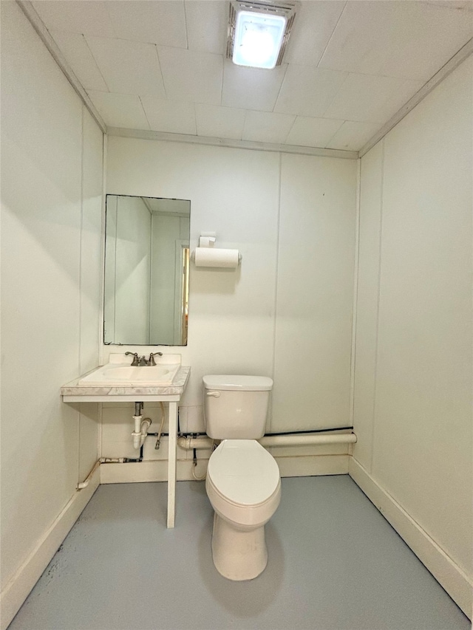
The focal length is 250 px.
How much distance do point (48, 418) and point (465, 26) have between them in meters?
2.41

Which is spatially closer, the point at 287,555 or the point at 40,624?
the point at 40,624

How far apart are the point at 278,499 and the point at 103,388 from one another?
0.98m

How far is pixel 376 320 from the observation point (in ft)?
5.38

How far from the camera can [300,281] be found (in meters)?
1.85

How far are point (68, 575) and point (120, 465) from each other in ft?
2.04

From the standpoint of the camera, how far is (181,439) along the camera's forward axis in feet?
5.69

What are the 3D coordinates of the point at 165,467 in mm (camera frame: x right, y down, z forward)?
(-491, 1063, 1770)

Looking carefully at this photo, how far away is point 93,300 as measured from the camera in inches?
64.5

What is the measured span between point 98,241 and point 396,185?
6.15ft

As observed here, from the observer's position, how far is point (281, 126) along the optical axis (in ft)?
5.25

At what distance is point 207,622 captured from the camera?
3.19 feet

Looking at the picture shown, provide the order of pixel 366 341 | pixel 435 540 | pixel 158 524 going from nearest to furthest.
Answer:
pixel 435 540 < pixel 158 524 < pixel 366 341

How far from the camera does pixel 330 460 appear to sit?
188 cm

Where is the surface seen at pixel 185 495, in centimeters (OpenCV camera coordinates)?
(-33, 116, 163)

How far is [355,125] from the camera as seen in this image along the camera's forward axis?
158cm

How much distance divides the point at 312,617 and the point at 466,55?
2.41 m

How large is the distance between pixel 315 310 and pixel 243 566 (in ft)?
4.80

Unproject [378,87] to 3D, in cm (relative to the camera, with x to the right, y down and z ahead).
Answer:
(73, -117, 131)

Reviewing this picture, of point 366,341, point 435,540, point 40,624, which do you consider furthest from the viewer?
point 366,341

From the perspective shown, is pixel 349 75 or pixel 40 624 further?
pixel 349 75

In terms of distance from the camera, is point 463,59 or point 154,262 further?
point 154,262

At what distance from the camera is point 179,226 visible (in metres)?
1.76
